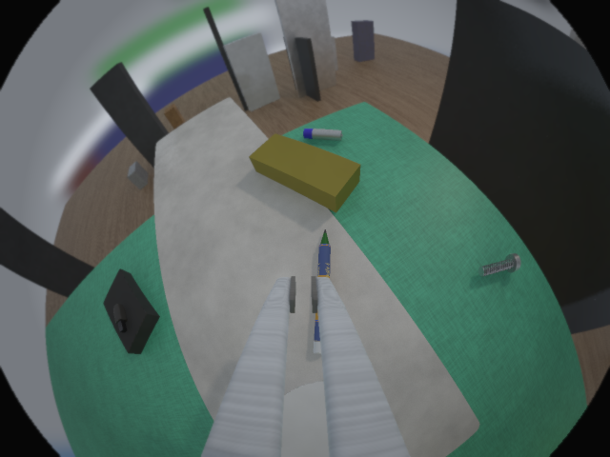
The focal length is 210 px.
Input: Tell me the distance between the camera and the spot at pixel (x=513, y=249). Use cm.
Output: 15 centimeters.
Input: From where this photo was taken, how far away is the block seen at (x=307, y=170) in cm?
Output: 20 centimeters.
Input: Looking at this photo, what's the depth of the battery seen at (x=322, y=134) in cm?
Output: 25 centimeters.
Input: what is distance of the bolt seen at (x=498, y=267) to the camera
Use cm.
Output: 13 centimeters.
Input: Depth check: which is nearer the camera, the spot at pixel (x=106, y=243) or the box seen at (x=134, y=310)?
Output: The box seen at (x=134, y=310).
